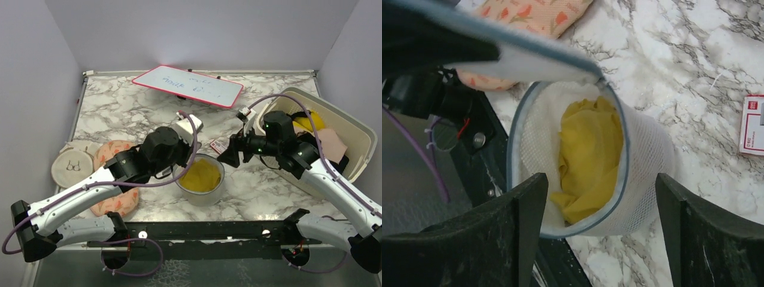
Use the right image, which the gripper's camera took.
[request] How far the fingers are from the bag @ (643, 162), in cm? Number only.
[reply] 8.9
